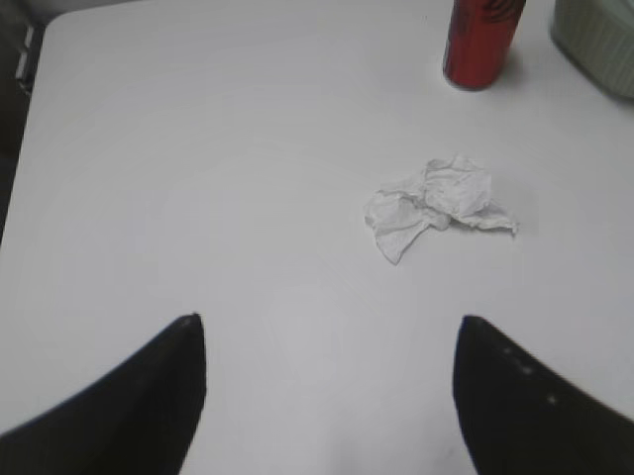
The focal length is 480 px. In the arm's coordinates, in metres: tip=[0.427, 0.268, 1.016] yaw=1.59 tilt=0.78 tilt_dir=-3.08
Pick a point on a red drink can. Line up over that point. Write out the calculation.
Red drink can: pixel (482, 25)
Spot straight below the gripper: (339, 411)
Gap right in the image ≈ 0.119 m
Gap up in the image ≈ 0.288 m
Image right, in the arm's axes = (cos(yaw), sin(yaw)) = (cos(1.59), sin(1.59)) = (-0.019, 1.000)
Image up, in the arm's axes = (-sin(yaw), cos(yaw)) = (-1.000, -0.019)
Move = gap right × image right + gap up × image up = 0.119 × (-0.019, 1.000) + 0.288 × (-1.000, -0.019) = (-0.290, 0.114) m
New position = tip + move = (0.427, 0.268) + (-0.290, 0.114) = (0.137, 0.382) m
Distance to move = √((-0.290)² + 0.114²) = 0.312 m
Lined up before the move (within 0.02 m)? 0.312 ≥ 0.02, so no
